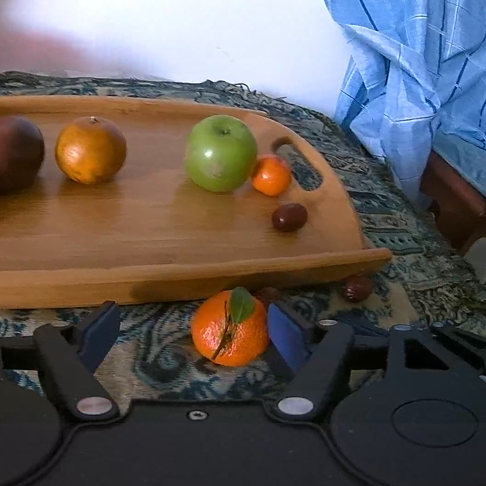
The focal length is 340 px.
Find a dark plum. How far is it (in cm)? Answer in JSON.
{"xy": [2, 153], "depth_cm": 20.1}
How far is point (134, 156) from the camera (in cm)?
29.6
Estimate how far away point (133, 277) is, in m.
0.17
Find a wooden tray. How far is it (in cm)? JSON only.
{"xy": [106, 274], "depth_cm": 16.8}
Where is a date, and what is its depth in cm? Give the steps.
Position in the image: (289, 217)
Edges: (287, 203), (292, 231)
Apparent span = √((292 − 287)² + (231 − 203)²) = 28 px
Actual span ≈ 2.1 cm
Depth = focal length × actual span / apparent span = 340 × 2.1 / 28 = 25.5 cm
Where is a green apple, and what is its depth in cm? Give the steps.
Position in the image: (220, 152)
Edges: (219, 192), (223, 115)
Apparent span = √((223 − 219)² + (192 − 115)²) = 77 px
Actual span ≈ 6.1 cm
Depth = focal length × actual span / apparent span = 340 × 6.1 / 77 = 26.9 cm
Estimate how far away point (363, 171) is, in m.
0.42
